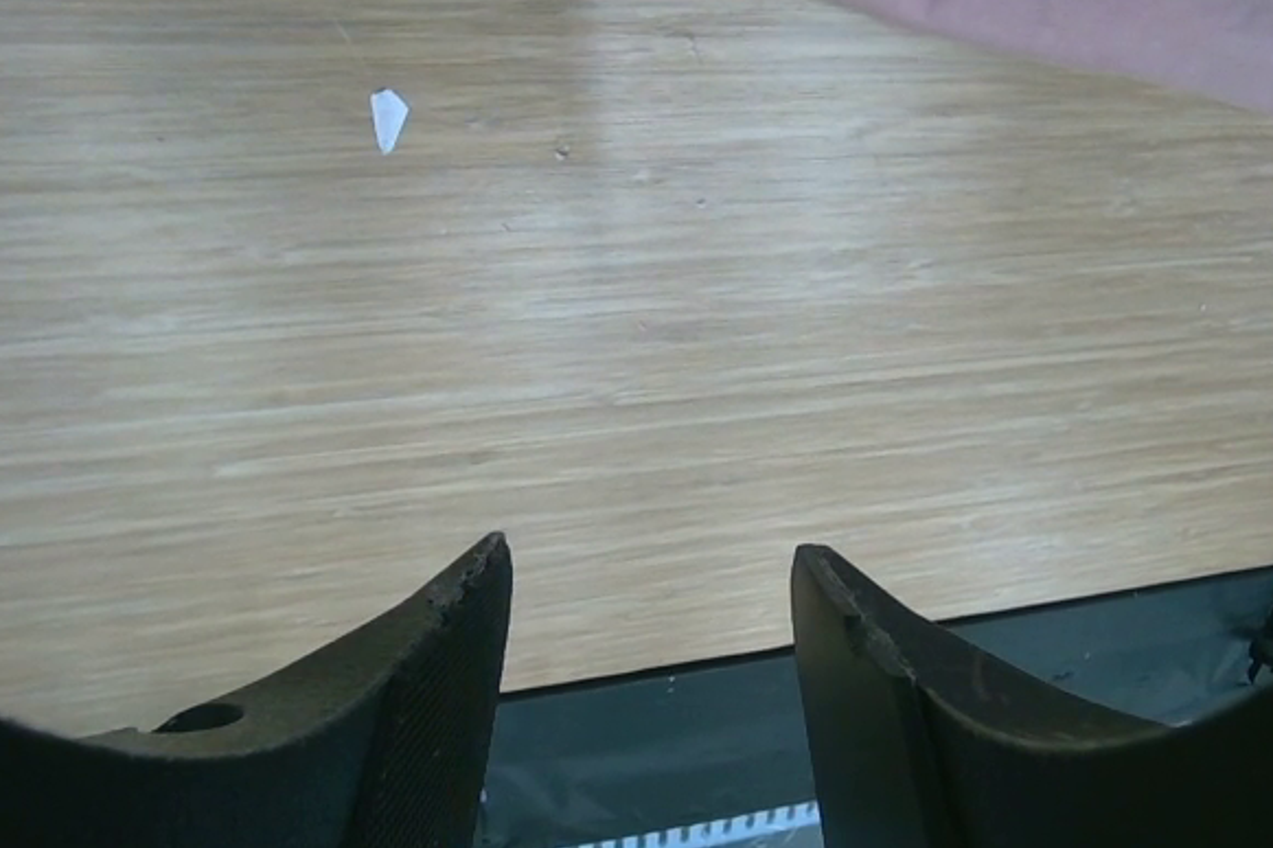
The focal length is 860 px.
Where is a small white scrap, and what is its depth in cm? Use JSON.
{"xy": [391, 110], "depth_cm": 22.6}
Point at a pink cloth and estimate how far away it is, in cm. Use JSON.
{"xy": [1247, 12], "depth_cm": 26.8}
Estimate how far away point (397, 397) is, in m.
0.269
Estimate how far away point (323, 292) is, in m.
0.247
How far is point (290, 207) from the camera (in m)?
0.232
